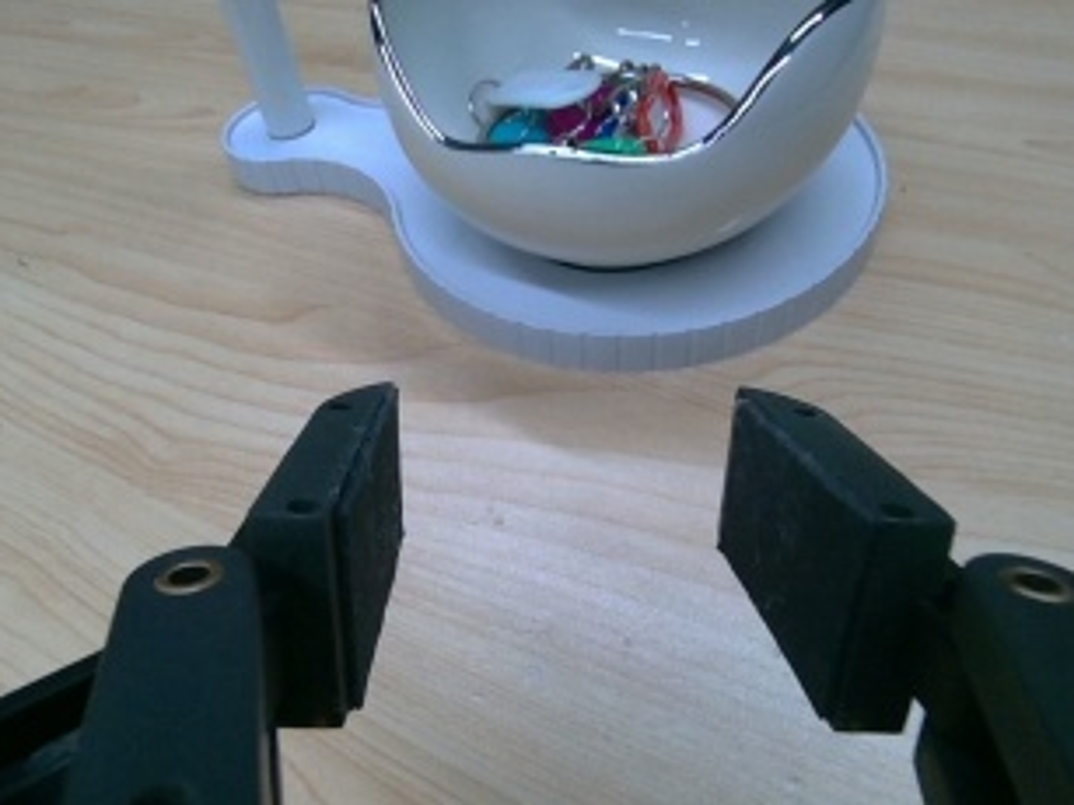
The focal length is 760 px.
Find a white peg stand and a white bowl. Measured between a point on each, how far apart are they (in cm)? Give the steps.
White peg stand: pixel (680, 313), depth ≈ 21.9 cm
White bowl: pixel (589, 208), depth ≈ 18.5 cm
Difference in the image plane ≈ 3.7 cm
Depth difference = 21.9 - 18.5 = 3.4 cm
Total distance = √(difference in the image plane² + depth difference²) = √(3.7² + 3.4²) = 5.0 cm
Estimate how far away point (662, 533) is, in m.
0.193
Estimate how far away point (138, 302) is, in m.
0.279
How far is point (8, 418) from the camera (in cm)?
25.1
